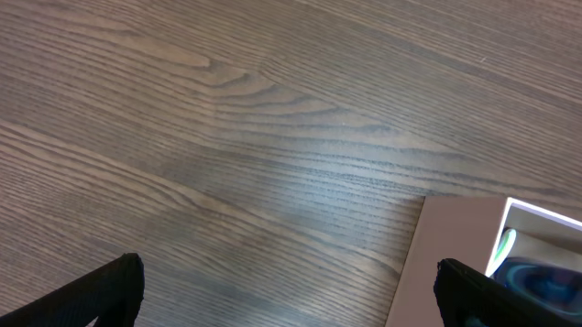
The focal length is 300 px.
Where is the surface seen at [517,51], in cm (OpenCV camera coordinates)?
(23.5, -11.6, 30.4)

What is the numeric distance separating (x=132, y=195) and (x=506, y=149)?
36.2cm

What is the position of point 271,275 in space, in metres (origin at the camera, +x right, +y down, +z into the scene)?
(-0.017, 0.101, 0.269)

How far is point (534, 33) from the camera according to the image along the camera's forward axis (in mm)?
308

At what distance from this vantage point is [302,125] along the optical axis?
0.933ft

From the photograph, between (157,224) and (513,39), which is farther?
(513,39)

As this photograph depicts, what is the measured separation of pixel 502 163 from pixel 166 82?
0.34 m

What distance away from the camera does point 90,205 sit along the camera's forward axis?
26.6 cm

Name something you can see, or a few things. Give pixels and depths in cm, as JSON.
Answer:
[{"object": "wood-grain desk", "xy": [227, 136], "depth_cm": 28.0}]

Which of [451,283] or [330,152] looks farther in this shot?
[330,152]

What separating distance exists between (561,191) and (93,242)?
1.469 ft

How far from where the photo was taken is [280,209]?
0.28 metres

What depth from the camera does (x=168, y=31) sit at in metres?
0.29

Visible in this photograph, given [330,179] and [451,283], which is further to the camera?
[330,179]

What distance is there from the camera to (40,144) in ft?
0.88

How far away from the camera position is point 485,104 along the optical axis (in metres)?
0.30

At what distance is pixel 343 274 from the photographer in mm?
272

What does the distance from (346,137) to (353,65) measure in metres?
0.07
